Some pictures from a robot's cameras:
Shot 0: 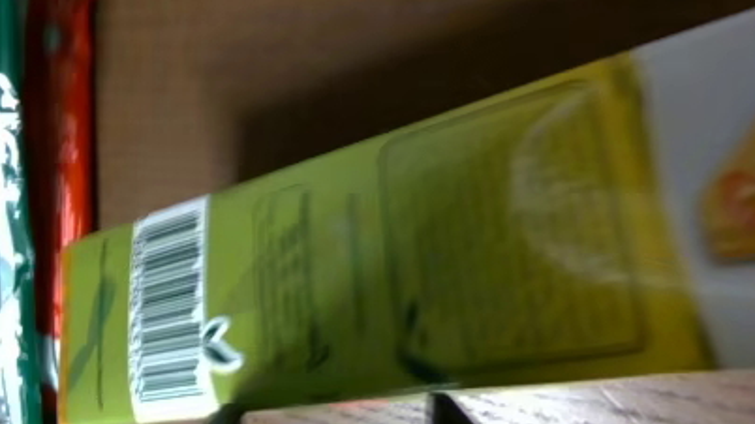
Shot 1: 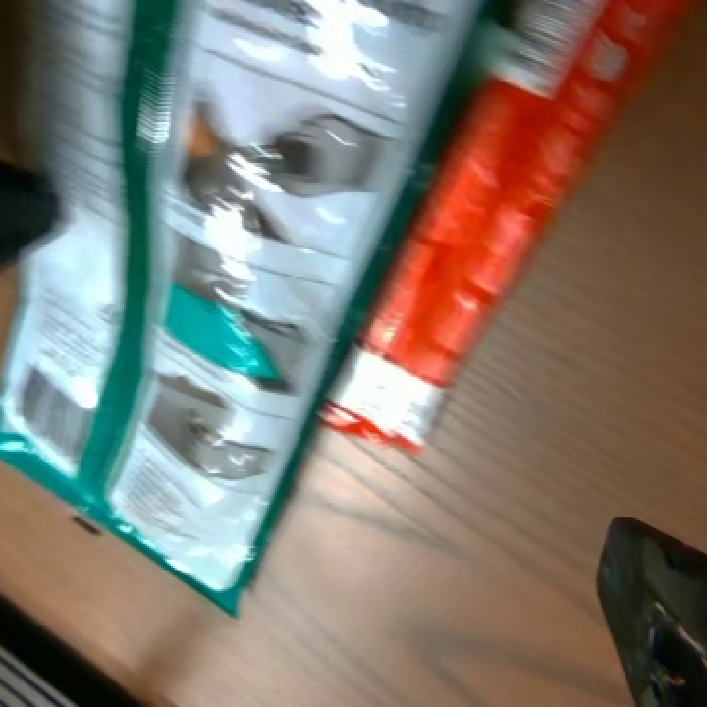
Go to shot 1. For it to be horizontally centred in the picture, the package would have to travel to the right.
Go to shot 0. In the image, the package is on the right.
